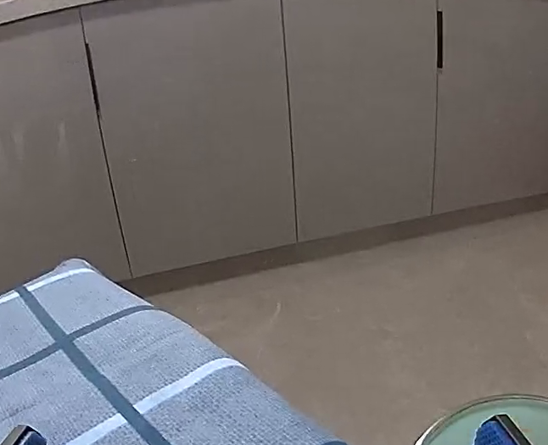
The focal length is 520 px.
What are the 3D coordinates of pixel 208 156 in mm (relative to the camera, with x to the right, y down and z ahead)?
(-148, -151, 1178)

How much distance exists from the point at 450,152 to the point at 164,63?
2.571ft

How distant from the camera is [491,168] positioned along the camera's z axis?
4.702ft

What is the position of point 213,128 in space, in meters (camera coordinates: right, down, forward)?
(-0.134, -0.211, 1.152)

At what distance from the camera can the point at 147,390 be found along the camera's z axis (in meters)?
0.328

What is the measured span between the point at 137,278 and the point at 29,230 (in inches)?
11.52

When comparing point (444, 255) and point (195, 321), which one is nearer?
point (195, 321)

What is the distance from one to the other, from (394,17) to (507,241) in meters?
0.728

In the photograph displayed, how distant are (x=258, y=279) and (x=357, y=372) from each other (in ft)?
1.357

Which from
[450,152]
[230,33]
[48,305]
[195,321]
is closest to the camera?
[48,305]

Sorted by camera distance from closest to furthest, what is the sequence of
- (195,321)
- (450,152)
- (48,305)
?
(48,305), (195,321), (450,152)

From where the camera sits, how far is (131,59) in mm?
1034

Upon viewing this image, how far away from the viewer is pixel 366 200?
1354 millimetres

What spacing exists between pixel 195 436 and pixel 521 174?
1462 mm

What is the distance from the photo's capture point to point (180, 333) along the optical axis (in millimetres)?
386

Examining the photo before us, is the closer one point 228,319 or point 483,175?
point 228,319

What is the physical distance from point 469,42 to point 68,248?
1125mm

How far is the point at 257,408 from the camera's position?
308mm

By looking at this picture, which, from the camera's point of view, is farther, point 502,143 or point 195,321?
point 502,143

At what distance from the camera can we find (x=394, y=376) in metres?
1.004

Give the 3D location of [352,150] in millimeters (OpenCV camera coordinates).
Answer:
(193, -180, 1279)

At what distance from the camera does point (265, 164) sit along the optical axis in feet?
4.030

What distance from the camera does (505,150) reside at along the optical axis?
1.425 m
